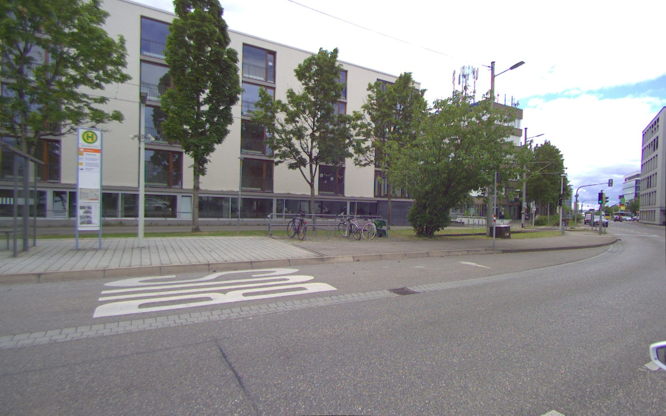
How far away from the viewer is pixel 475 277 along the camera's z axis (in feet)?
27.3

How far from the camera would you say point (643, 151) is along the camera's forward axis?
74196mm

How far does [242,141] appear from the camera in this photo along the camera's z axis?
2779 centimetres

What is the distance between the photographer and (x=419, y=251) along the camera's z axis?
11.3 meters

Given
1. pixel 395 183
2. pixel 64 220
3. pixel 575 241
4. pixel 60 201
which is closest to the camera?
pixel 395 183

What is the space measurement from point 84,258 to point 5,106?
1352cm

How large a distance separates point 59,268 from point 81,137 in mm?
4063

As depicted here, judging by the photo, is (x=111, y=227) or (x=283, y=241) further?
(x=111, y=227)

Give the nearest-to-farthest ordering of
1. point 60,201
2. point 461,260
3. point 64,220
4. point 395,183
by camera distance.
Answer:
point 461,260
point 395,183
point 64,220
point 60,201

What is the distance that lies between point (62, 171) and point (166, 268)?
58.6 feet

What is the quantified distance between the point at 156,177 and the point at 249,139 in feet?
24.9

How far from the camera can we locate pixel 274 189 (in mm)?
26573

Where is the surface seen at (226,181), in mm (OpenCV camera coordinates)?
(-7897, -2004, 24657)

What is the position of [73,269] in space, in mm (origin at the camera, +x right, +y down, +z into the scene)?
(-5072, 1091, 6610)

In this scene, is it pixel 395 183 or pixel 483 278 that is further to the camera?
pixel 395 183

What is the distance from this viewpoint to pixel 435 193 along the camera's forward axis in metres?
16.3

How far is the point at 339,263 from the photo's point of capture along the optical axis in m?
9.11

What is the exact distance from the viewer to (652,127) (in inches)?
2656

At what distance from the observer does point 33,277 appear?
6.26 m

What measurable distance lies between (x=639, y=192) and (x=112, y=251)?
103m

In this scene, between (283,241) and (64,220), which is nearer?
(283,241)

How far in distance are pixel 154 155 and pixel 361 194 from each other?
1615cm

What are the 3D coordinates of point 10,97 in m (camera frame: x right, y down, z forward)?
(-13.30, -4.44, 13.95)
